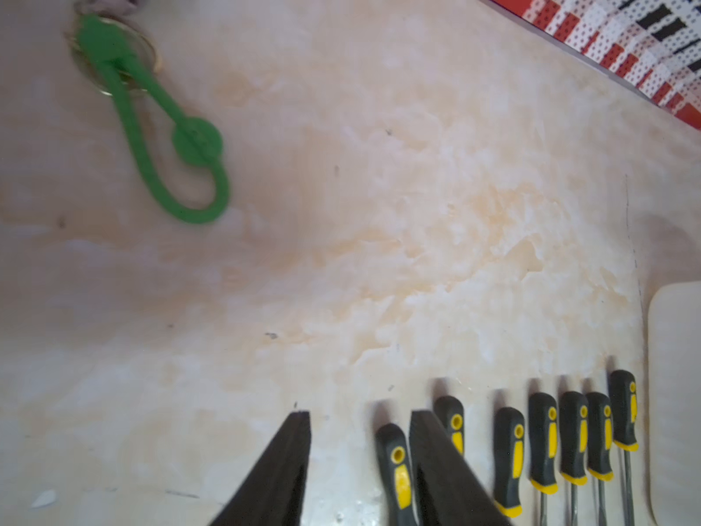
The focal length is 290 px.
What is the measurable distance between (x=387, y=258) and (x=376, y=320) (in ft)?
0.121

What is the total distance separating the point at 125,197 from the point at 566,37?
1.415 feet

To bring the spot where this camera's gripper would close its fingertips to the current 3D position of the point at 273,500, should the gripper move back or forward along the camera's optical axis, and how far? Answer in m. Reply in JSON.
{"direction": "back", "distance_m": 0.030}

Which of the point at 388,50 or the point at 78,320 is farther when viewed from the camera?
the point at 388,50

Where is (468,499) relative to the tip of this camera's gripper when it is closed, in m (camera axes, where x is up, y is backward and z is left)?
(0.004, 0.035, -0.022)

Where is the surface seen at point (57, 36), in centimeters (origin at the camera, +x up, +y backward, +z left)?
(9.3, -13.3, 12.9)

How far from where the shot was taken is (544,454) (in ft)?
0.678

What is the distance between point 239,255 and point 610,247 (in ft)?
1.097

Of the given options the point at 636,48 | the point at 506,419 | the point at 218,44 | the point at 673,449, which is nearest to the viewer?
the point at 218,44

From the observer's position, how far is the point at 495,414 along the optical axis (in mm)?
208

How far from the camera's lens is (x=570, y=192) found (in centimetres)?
26.4

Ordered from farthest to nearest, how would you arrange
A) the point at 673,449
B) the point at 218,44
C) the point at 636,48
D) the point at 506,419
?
the point at 636,48 → the point at 673,449 → the point at 506,419 → the point at 218,44

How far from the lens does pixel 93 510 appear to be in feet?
0.410

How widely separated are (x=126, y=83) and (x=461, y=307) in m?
0.218

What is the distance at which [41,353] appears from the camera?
0.123 metres

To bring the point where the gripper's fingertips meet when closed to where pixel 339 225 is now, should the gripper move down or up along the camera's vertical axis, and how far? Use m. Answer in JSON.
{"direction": "up", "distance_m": 0.070}

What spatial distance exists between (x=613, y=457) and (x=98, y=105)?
0.426m

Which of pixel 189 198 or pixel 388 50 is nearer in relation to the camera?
pixel 189 198

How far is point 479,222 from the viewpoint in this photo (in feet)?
0.718

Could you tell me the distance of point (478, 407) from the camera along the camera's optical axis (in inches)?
7.98

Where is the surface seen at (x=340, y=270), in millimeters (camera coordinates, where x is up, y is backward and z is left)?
(-4, -174, 6)

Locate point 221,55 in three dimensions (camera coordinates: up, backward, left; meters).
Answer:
(0.104, -0.159, 0.069)

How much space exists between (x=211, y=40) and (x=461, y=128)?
0.561 ft

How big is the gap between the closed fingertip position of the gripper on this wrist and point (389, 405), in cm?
9.0

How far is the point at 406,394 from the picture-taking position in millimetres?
183

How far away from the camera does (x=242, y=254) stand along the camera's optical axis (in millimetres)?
155

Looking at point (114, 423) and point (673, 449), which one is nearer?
point (114, 423)
